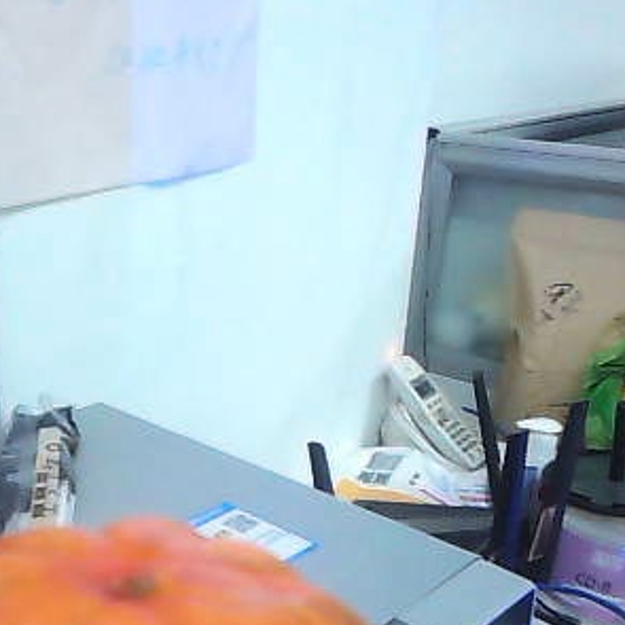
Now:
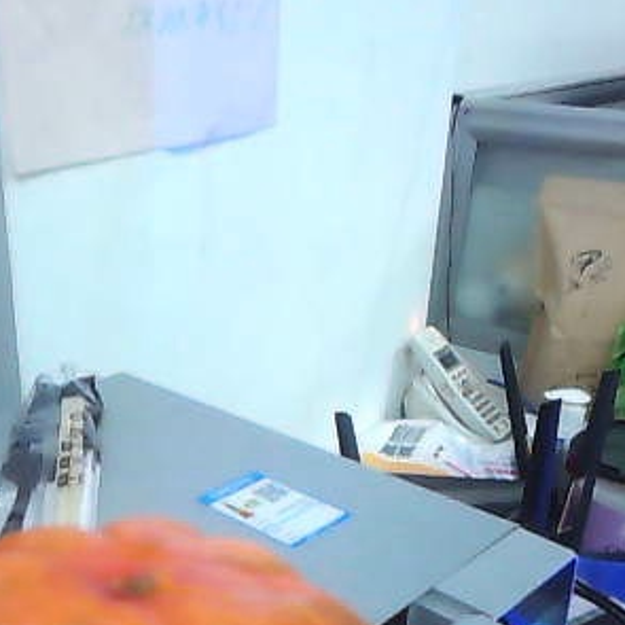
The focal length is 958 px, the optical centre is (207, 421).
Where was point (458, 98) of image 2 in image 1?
[434, 132]
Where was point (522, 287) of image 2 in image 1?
[497, 317]
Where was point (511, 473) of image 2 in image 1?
[485, 501]
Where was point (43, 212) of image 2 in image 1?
[24, 246]
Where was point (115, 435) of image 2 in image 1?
[91, 466]
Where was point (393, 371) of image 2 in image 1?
[370, 400]
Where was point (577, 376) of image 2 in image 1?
[549, 405]
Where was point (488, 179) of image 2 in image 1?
[463, 211]
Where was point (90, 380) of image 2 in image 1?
[66, 411]
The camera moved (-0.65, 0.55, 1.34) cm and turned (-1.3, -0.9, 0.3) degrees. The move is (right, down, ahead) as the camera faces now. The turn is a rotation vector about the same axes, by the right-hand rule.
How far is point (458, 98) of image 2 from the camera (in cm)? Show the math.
In image 1: (434, 132)
Lens distortion: small
Corrected for the turn = (434, 132) rotated by (1.3, 0.9, -0.3) degrees = (450, 106)
Parallax in x = 450 - 458 = -8 px, too small to triangulate
Depth ≈ 123.8 cm
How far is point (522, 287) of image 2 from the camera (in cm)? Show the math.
In image 1: (497, 317)
Lens distortion: small
Corrected for the turn = (497, 317) rotated by (1.3, 0.9, -0.3) degrees = (514, 293)
Parallax in x = 514 - 522 = -8 px, too small to triangulate
Depth ≈ 125.6 cm
